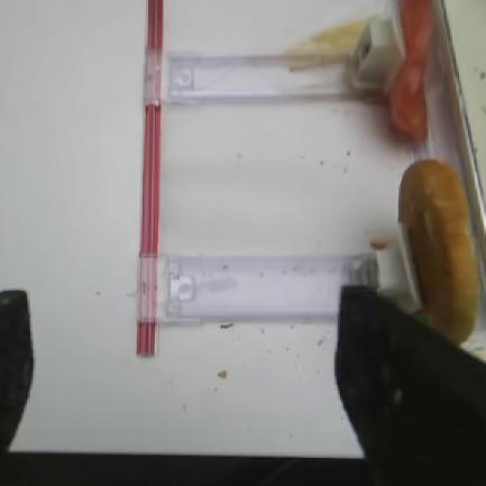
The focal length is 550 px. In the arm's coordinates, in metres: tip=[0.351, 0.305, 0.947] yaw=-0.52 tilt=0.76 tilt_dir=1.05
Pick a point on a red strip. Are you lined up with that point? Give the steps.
Red strip: pixel (150, 181)
Spot straight below the gripper: (179, 384)
Offset right in the picture ≈ -0.016 m
Offset up in the picture ≈ 0.119 m
Picture right, in the arm's axes = (cos(yaw), sin(yaw)) = (cos(-0.52), sin(-0.52)) = (0.868, -0.497)
Picture up, in the arm's axes = (-sin(yaw), cos(yaw)) = (0.497, 0.868)
Move = offset right · picture right + offset up · picture up = -0.016 · (0.868, -0.497) + 0.119 · (0.497, 0.868) = (0.045, 0.111) m
New position = tip + move = (0.351, 0.305) + (0.045, 0.111) = (0.396, 0.416) m
Length of the move = √(0.045² + 0.111²) = 0.120 m
Lined up (within 0.02 m)? 0.120 ≥ 0.02, so no
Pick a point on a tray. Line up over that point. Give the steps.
Tray: pixel (484, 237)
Spot straight below the gripper: (179, 384)
Offset right in the picture ≈ 0.173 m
Offset up in the picture ≈ 0.077 m
Picture right, in the arm's axes = (cos(yaw), sin(yaw)) = (cos(-0.52), sin(-0.52)) = (0.868, -0.497)
Picture up, in the arm's axes = (-sin(yaw), cos(yaw)) = (0.497, 0.868)
Move = offset right · picture right + offset up · picture up = 0.173 · (0.868, -0.497) + 0.077 · (0.497, 0.868) = (0.188, -0.019) m
New position = tip + move = (0.351, 0.305) + (0.188, -0.019) = (0.539, 0.286) m
Length of the move = √(0.188² + (-0.019)²) = 0.189 m
Lined up before the move (within 0.02 m)? 0.189 ≥ 0.02, so no
